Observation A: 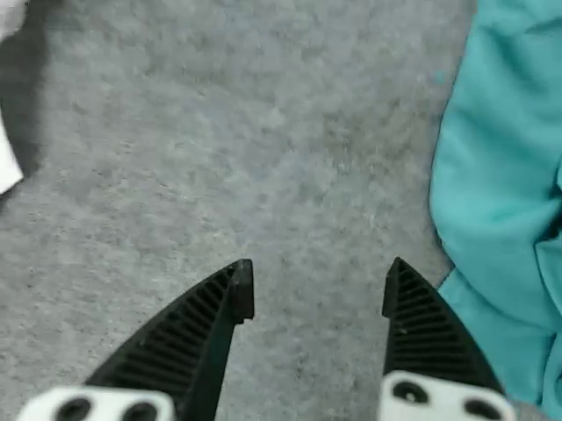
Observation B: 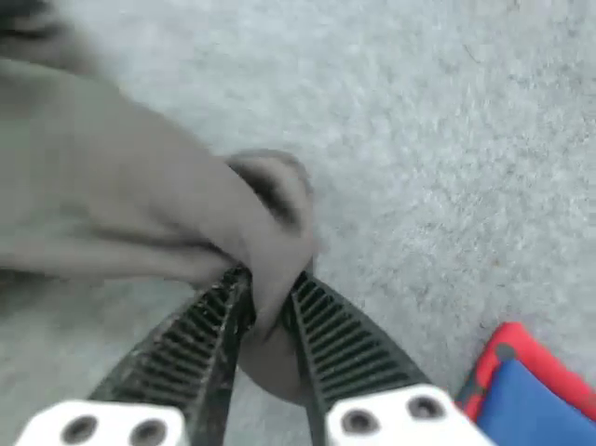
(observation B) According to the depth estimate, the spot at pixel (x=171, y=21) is 0.206 meters from the camera.
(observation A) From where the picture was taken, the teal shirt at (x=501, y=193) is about 0.202 meters away.
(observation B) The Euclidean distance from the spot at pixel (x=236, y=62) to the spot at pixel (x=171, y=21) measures 0.036 meters.
